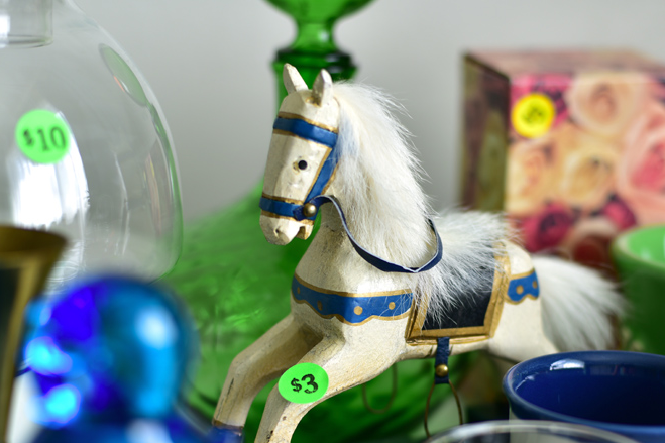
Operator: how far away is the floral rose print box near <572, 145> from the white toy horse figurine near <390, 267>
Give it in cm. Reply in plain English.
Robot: They're about 17.6 cm apart.
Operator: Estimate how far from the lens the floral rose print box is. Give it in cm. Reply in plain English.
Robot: Depth: 63.4 cm.
